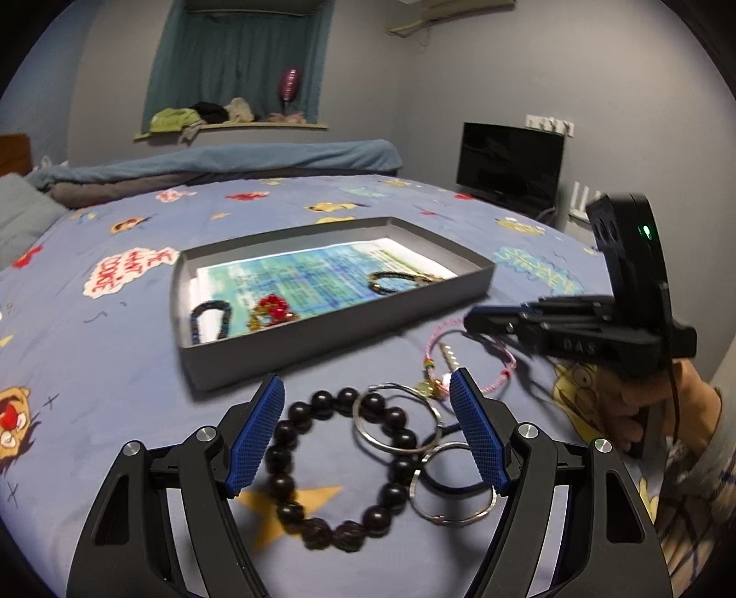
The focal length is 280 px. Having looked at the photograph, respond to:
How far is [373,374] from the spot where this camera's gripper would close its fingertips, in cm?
5.2

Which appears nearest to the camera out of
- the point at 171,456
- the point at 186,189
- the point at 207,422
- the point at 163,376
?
the point at 171,456

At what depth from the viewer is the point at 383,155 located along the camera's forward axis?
1232mm

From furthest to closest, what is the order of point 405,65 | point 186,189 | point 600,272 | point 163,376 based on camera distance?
point 405,65 > point 186,189 > point 600,272 > point 163,376

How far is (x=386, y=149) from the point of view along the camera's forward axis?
123.8 cm

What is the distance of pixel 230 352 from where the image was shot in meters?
0.150

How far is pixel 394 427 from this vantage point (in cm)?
14.1

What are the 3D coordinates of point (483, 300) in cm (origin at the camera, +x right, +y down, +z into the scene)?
(11.9, -0.4, 27.9)

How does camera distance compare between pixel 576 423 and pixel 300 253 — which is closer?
pixel 576 423

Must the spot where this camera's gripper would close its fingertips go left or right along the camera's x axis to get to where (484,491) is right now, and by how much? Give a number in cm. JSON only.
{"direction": "right", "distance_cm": 6.0}

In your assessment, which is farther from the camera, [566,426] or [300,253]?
[300,253]

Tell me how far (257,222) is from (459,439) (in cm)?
47.3

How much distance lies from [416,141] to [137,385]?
2.557 meters

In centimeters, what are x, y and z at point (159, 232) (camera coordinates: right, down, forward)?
(-38.9, -13.3, 41.1)

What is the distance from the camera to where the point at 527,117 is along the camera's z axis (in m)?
1.277

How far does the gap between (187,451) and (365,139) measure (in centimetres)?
274.7

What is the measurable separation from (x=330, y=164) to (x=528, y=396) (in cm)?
121.0

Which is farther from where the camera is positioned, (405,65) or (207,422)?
(405,65)

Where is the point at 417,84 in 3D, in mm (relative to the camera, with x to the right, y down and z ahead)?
(436, -1942, 1932)

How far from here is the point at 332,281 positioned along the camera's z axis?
0.955ft

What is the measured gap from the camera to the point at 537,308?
0.208 m

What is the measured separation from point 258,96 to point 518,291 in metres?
2.986

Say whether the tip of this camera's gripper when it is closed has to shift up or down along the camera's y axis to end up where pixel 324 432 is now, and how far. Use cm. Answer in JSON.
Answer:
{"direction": "down", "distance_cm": 3.5}

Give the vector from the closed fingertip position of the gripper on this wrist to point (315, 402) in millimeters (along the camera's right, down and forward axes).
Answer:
(-29, 20, 18)

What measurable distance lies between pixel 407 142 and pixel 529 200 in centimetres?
140.7

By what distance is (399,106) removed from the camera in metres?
2.198

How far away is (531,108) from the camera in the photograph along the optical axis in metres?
1.231
